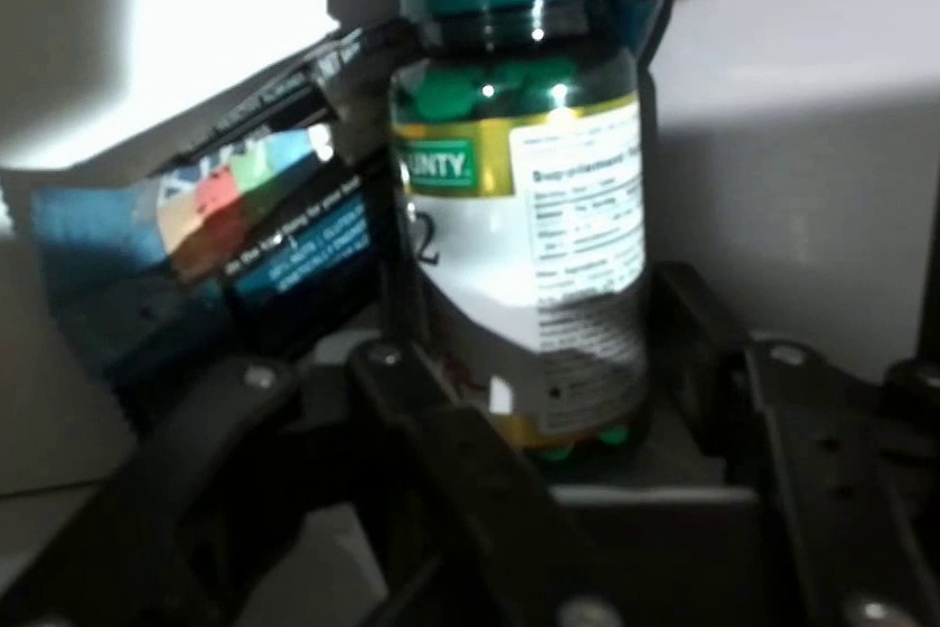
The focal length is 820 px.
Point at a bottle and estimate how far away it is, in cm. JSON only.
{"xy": [514, 97], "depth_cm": 14.0}
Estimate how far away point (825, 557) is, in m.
0.077
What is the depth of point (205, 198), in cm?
17.5
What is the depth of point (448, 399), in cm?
11.4
